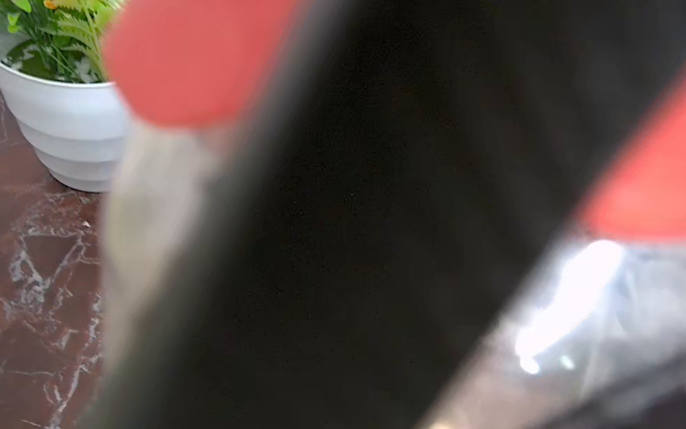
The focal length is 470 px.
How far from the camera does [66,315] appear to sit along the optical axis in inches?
14.45

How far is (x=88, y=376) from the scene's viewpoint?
337 millimetres

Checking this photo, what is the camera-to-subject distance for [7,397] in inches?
12.48

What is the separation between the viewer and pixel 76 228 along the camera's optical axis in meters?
0.424

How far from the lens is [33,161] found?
46.8cm

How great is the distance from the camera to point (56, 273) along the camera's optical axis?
0.391 meters

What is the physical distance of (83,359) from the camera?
0.345 m

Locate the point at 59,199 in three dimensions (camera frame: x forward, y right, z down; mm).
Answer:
(443, -254, -10)

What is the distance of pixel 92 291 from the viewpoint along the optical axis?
38.5cm

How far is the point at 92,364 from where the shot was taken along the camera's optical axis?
34.4cm

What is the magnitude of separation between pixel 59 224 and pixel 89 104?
109 millimetres

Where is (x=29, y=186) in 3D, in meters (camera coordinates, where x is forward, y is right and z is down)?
(0.446, -0.281, -0.021)

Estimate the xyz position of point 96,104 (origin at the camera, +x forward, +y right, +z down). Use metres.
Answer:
(0.385, -0.188, -0.076)

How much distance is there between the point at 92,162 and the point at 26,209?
0.232 feet
